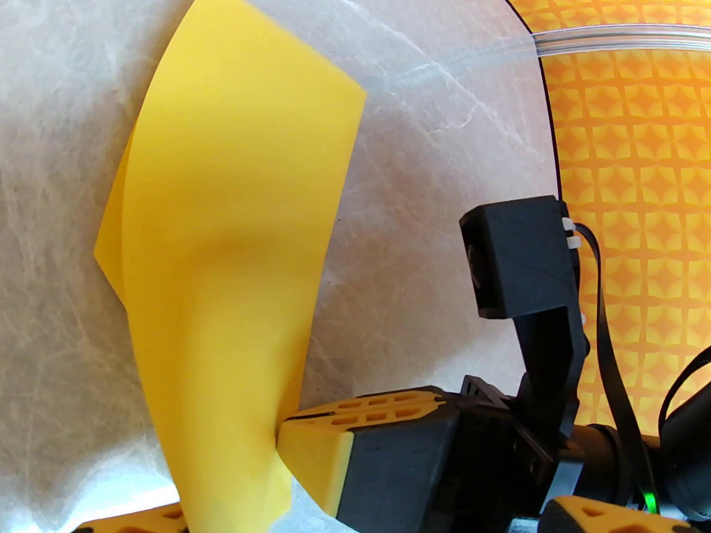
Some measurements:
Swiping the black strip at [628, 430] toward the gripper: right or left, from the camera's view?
left
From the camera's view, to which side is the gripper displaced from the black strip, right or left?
left
